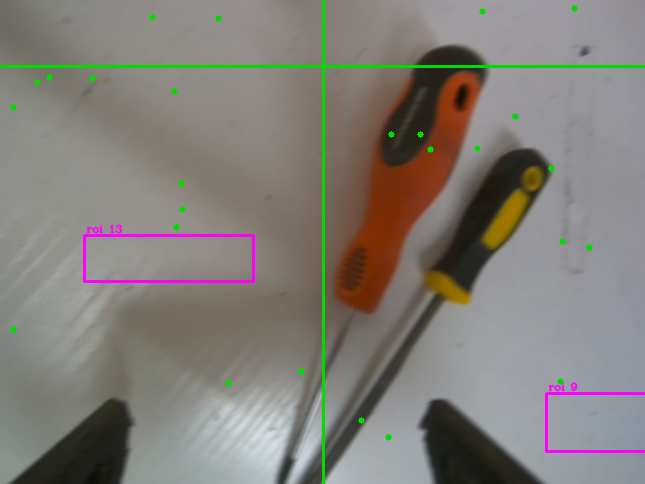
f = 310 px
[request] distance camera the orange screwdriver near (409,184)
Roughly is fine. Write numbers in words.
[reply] ten centimetres
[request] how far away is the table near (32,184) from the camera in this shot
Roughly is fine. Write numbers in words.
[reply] eight centimetres
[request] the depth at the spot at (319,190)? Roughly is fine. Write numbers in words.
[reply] eleven centimetres
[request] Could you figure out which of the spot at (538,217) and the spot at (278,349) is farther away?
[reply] the spot at (538,217)
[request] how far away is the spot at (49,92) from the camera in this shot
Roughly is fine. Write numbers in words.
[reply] eight centimetres
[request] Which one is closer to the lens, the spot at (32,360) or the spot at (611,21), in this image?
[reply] the spot at (32,360)
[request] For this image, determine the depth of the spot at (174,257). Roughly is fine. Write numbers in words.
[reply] ten centimetres
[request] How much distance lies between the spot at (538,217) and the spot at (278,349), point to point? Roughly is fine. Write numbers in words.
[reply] twelve centimetres
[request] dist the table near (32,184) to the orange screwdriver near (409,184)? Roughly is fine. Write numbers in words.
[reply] twelve centimetres
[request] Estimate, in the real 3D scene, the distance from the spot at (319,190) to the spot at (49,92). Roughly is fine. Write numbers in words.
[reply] nine centimetres
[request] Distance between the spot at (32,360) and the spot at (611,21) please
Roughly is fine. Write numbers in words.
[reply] twenty-five centimetres
